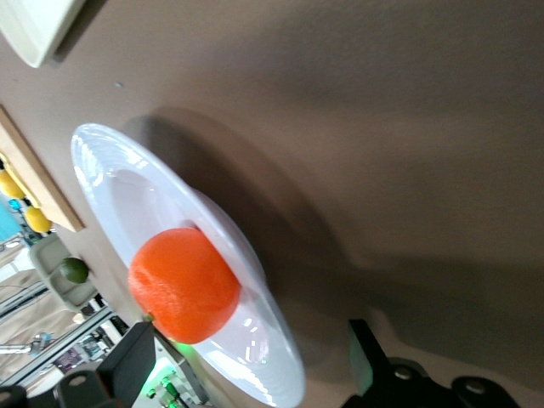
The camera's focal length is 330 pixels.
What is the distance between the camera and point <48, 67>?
About 0.276 m.
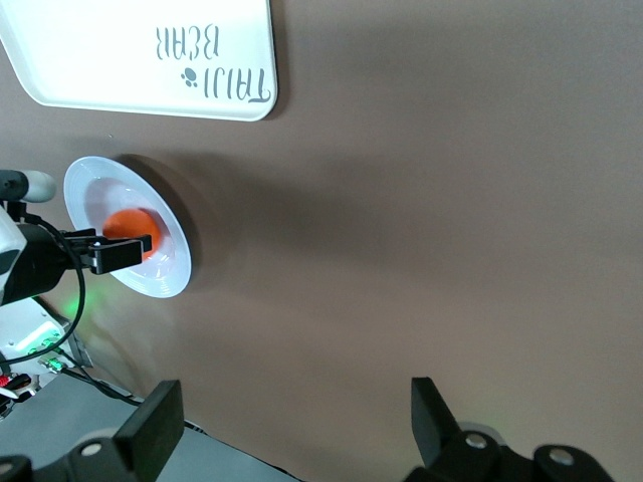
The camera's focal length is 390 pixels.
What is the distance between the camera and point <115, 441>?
About 0.110 m.
